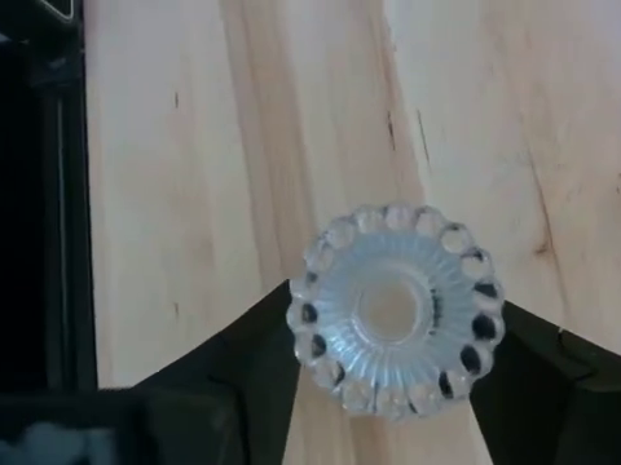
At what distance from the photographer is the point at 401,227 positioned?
80 millimetres

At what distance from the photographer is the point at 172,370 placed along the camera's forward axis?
6.5 centimetres

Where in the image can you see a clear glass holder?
(393, 310)

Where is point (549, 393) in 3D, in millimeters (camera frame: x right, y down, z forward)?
(37, 25, 62)

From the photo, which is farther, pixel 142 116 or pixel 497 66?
pixel 142 116

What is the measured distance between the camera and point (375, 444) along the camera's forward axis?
0.154 meters

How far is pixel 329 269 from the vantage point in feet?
0.271

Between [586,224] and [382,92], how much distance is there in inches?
3.86

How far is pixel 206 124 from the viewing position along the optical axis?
0.621 feet

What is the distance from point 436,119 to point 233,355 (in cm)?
14.1

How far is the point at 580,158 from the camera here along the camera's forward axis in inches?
6.32

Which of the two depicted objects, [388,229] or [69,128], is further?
[69,128]

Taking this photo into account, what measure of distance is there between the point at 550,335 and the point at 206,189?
14.6 centimetres

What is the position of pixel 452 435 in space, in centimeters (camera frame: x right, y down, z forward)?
(5.2, 7.4, 15.0)

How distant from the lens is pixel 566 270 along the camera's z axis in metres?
0.154

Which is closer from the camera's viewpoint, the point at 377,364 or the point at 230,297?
the point at 377,364

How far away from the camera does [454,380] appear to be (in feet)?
0.245

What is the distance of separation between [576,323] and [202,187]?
158 mm
